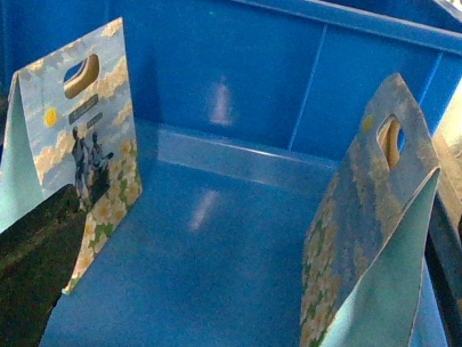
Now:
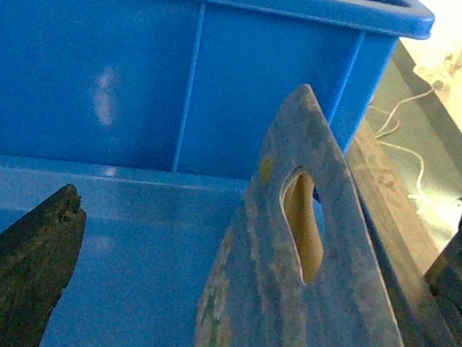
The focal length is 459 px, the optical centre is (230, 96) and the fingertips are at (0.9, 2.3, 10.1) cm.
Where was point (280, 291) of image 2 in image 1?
[374, 183]
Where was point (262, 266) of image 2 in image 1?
[362, 177]
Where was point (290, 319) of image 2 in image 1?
[380, 191]
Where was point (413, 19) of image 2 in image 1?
out of view
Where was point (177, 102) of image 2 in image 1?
[297, 97]
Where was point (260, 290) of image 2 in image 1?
[360, 192]
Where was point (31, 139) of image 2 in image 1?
[188, 115]
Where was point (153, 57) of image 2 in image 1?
[283, 62]
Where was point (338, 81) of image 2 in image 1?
[422, 87]
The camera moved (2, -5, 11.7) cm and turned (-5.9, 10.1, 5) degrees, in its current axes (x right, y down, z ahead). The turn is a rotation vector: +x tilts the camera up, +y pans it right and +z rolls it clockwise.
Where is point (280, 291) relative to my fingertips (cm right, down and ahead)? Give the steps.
Match in image 1: (374, 183)
Lens distortion: small
With the camera's turn undone = (374, 183) rotated by (5.9, -10.1, -5) degrees = (292, 124)
Disparity in y = 124 − 291 = -167 px
Pixels from centre = 124 − 96 = 28 px
Depth = (focal length × move down − pixels from centre × move ahead) ÷ disparity = (459 × (-5) − 28 × 11.7) ÷ (-167) = (-2295 − 327.6) ÷ (-167) = -2622.6 ÷ (-167) = 15.7 cm
Right of the camera = (x − centre x) × depth ÷ focal length = (280 − 230) × 15.7 ÷ 459 = 1.7 cm
Down from the camera = (y − centre y) × depth ÷ focal length = (291 − 96) × 15.7 ÷ 459 = 6.7 cm
From the fingertips = (right, down, depth) − fingertips = (1.7, 6.7, 15.7) − (0.9, 2.3, 10.1) = (0.8, 4.4, 5.6) cm
Would closing now pinch that exact spot? no
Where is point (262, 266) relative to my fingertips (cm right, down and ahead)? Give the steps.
Match in image 1: (362, 177)
Lens distortion: small
With the camera's turn undone = (362, 177) rotated by (5.9, -10.1, -5) degrees = (281, 119)
Disparity in y = 119 − 266 = -147 px
Pixels from centre = 119 − 96 = 23 px
Depth = (focal length × move down − pixels from centre × move ahead) ÷ disparity = (459 × (-5) − 23 × 11.7) ÷ (-147) = (-2295 − 269.1) ÷ (-147) = -2564.1 ÷ (-147) = 17.4 cm
Right of the camera = (x − centre x) × depth ÷ focal length = (262 − 230) × 17.4 ÷ 459 = 1.2 cm
Down from the camera = (y − centre y) × depth ÷ focal length = (266 − 96) × 17.4 ÷ 459 = 6.4 cm
From the fingertips = (right, down, depth) − fingertips = (1.2, 6.4, 17.4) − (0.9, 2.3, 10.1) = (0.3, 4.1, 7.3) cm
Would closing now pinch that exact spot? no
